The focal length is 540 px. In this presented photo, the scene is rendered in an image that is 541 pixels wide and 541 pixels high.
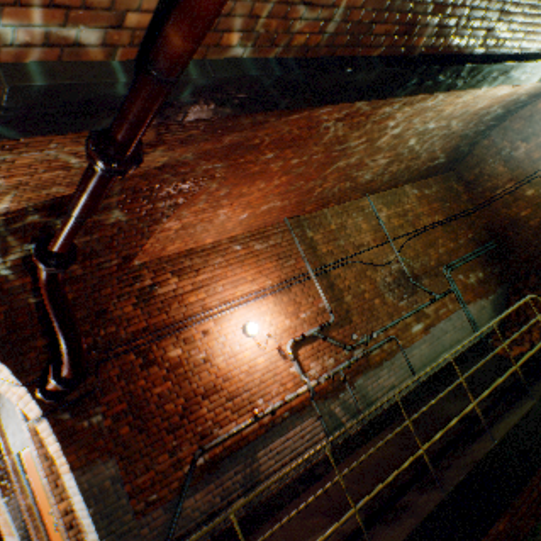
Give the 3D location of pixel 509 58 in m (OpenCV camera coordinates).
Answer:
(2.97, -2.63, 6.12)

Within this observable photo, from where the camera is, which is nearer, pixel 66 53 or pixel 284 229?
pixel 66 53

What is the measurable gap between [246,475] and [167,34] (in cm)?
657

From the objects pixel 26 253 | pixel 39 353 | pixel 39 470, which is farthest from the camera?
pixel 39 470

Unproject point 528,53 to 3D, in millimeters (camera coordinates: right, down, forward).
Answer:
(3401, -2864, 6461)

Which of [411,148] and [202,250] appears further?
[411,148]

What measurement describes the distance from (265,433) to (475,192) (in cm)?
804

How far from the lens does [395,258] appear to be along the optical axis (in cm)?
1099

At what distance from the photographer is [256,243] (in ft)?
31.0

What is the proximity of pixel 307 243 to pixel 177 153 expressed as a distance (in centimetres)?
458

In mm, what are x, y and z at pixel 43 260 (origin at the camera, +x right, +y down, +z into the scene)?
(-2078, -142, 5511)

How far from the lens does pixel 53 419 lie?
6934 mm

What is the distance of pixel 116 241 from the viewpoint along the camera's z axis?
6873 mm

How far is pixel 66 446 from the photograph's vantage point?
6.94 metres

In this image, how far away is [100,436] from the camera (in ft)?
23.4

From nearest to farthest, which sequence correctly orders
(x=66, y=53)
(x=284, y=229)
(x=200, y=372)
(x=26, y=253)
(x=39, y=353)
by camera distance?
(x=66, y=53)
(x=26, y=253)
(x=39, y=353)
(x=200, y=372)
(x=284, y=229)

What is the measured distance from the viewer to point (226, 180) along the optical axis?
739 centimetres

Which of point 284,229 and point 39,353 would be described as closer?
point 39,353

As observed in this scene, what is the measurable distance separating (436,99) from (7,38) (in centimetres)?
588

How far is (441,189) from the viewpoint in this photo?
12.6 metres

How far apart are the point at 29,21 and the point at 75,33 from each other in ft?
0.80

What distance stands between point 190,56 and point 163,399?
5708 millimetres

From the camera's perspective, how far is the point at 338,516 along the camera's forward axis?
24.5ft
